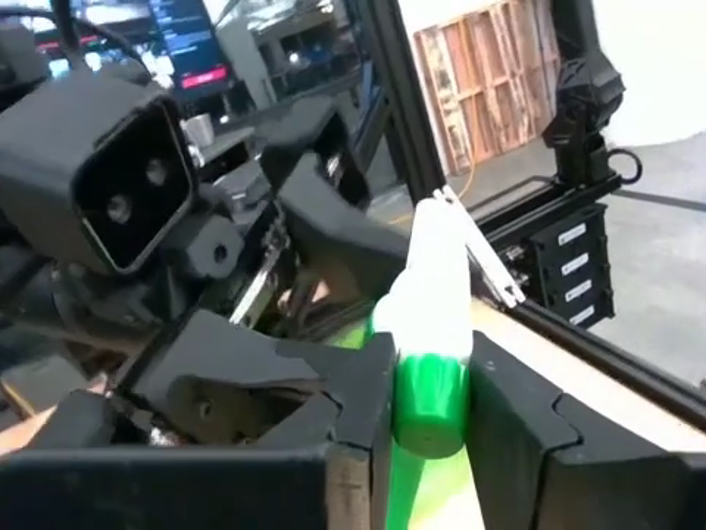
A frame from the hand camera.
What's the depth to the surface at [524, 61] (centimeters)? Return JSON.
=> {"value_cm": 341.4}
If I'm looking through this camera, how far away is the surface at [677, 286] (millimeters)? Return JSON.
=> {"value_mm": 1654}
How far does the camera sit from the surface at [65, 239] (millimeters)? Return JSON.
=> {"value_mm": 149}
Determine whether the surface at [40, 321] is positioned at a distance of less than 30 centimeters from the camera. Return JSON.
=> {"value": true}
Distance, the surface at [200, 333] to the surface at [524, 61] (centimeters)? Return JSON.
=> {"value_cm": 382.9}
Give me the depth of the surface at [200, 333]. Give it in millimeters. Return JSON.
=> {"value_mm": 146}
